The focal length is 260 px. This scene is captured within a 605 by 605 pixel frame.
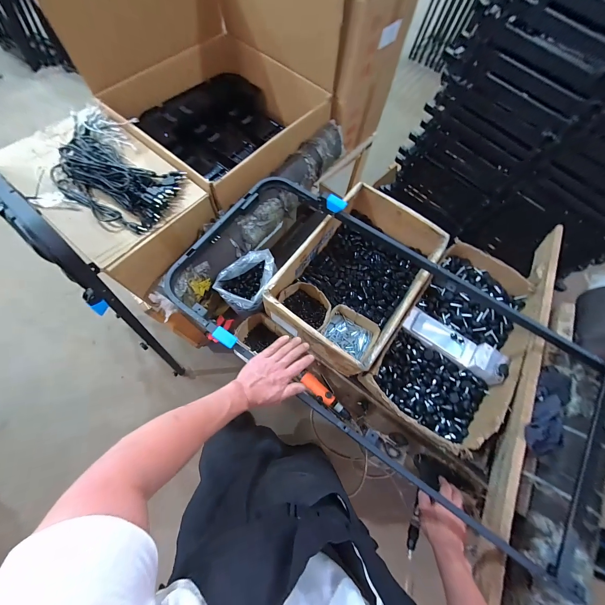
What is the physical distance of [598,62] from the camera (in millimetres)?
860

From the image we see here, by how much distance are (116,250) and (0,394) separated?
1.471m

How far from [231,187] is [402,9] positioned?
77.8 cm

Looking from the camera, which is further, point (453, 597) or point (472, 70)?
point (472, 70)

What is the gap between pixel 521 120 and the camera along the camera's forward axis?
1.132 m

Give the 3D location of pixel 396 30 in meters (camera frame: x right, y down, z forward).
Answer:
(0.312, -0.899, 0.854)

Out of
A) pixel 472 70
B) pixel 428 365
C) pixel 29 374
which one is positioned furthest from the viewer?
pixel 29 374

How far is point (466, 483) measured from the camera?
0.741m

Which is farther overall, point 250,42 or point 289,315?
point 250,42

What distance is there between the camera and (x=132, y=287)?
73.9cm

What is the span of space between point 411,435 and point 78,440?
1.616 meters

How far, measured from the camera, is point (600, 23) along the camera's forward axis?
0.884 m

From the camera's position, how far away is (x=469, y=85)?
129.2 centimetres

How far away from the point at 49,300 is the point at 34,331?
0.622ft

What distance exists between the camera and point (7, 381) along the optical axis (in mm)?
1394

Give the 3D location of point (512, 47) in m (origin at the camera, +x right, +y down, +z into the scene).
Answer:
(0.880, -1.068, 1.084)

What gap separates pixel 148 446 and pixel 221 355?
1158 millimetres

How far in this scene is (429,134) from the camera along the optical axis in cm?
137.8

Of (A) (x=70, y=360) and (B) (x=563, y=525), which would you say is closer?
(B) (x=563, y=525)

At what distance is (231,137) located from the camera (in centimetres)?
103.6

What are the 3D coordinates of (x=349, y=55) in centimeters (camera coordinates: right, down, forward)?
(14.3, -75.5, 79.0)

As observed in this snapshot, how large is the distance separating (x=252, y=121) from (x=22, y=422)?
1862mm

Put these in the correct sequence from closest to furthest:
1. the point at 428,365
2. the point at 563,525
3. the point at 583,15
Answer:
the point at 563,525 → the point at 428,365 → the point at 583,15
